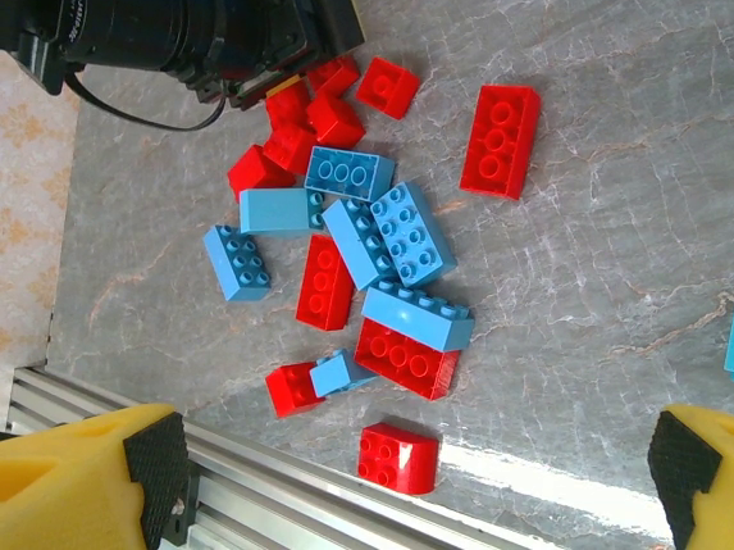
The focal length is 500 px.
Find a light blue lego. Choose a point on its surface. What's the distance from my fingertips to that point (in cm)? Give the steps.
Where the fingertips would meet: pixel (417, 426), depth: about 9.3 cm
Light blue lego: pixel (244, 277), depth: about 39.1 cm
Forward = object depth - fingertip depth = 39.1 - 9.3 = 29.8 cm
Right of the fingertips: about -13.4 cm
Down from the fingertips: about -0.4 cm
Straight-line distance = sqrt(forward^2 + right^2 + down^2) = sqrt(29.8^2 + (-13.4)^2 + (-0.4)^2) = 32.7 cm
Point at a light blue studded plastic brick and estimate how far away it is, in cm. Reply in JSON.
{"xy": [342, 172], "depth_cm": 36.1}
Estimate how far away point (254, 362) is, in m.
0.41
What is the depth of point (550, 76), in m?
0.30
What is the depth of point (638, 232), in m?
0.27
